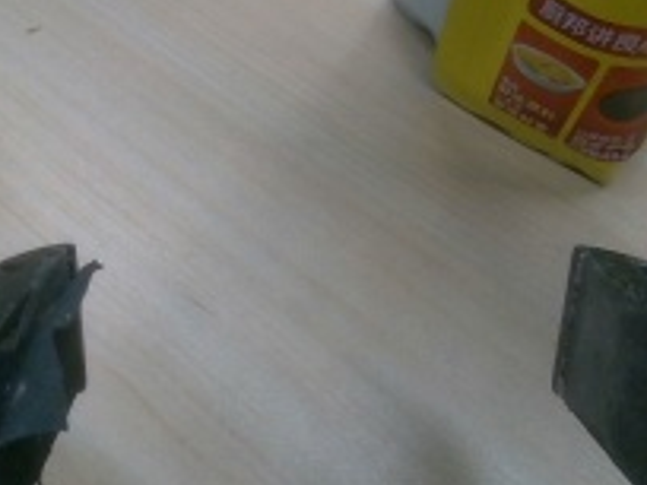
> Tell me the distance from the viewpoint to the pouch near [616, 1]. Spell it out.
Twelve centimetres.
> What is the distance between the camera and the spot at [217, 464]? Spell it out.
Twelve centimetres.
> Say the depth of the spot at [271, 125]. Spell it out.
Sixteen centimetres.
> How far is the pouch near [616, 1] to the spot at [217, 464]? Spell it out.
Eleven centimetres.
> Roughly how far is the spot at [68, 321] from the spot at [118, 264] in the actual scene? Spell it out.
Six centimetres.
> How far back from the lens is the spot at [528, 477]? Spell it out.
Thirteen centimetres.
